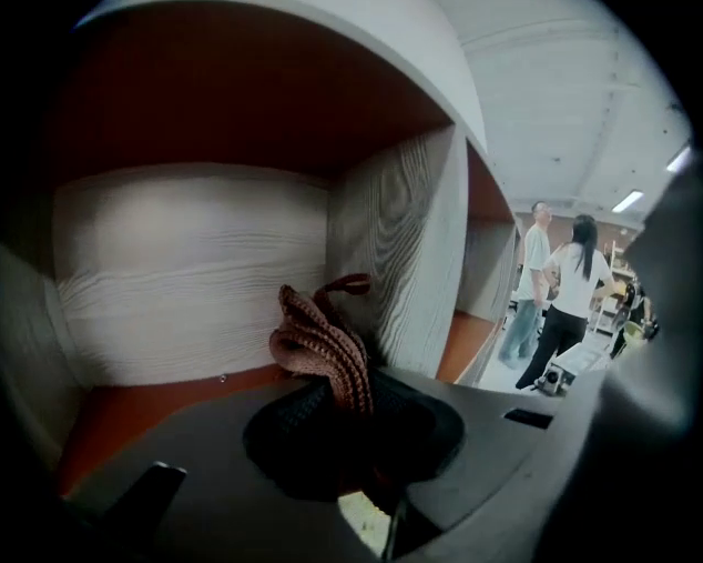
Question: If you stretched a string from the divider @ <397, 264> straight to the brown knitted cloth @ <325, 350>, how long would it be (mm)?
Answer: 68 millimeters

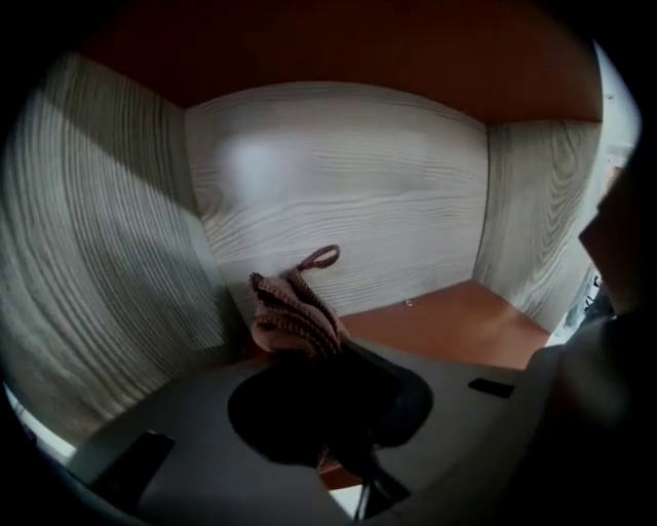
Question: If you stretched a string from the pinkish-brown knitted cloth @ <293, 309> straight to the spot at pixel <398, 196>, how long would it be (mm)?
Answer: 118 millimeters

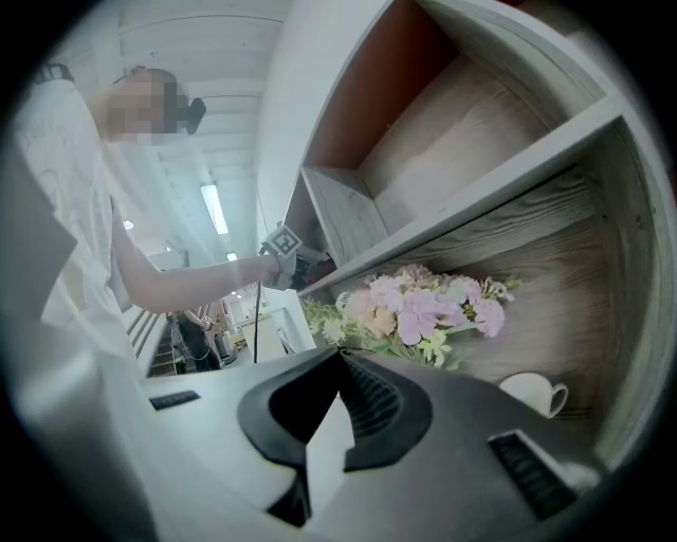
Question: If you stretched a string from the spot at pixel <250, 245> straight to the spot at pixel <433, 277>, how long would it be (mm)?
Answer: 4271 millimeters

